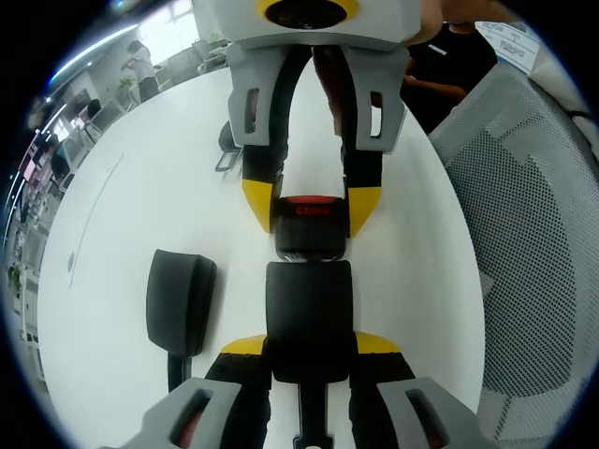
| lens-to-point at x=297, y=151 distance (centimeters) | 19.3 |
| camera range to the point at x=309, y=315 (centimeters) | 9.5 |
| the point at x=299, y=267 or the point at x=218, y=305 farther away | point at x=218, y=305 |
